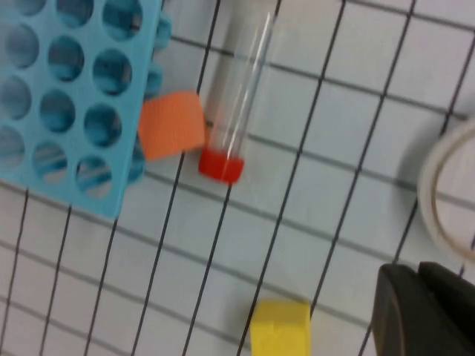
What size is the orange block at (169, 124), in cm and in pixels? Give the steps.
Actual span ≈ 4.5 cm
Opposite edges: (139, 133), (203, 115)
Apparent span = sqrt((203 - 139)^2 + (133 - 115)^2) = 66 px
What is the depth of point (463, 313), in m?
0.089
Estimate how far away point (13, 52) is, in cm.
27.4
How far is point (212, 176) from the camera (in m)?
0.293
